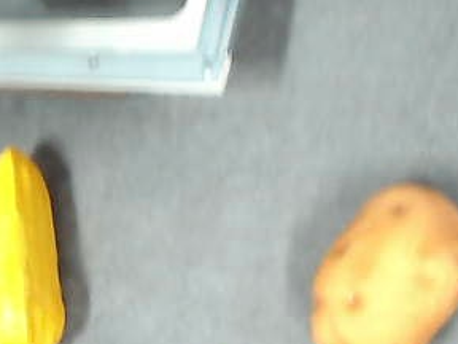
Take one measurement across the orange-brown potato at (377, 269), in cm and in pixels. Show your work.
Physical span: about 6.1 cm
Edges: (339, 239), (444, 322)
Apparent span = sqrt((444 - 339)^2 + (322 - 239)^2) = 134 px
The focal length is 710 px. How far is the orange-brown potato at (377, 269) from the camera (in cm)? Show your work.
Distance = focal length * physical span / apparent span = 710 * 6.1 / 134 = 32.3 cm
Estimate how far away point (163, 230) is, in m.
0.437
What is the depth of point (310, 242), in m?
0.398
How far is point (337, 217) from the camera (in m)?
0.394
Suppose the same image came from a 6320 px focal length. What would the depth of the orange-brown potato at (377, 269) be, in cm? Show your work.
Distance = focal length * physical span / apparent span = 6320 * 6.1 / 134 = 287.7 cm
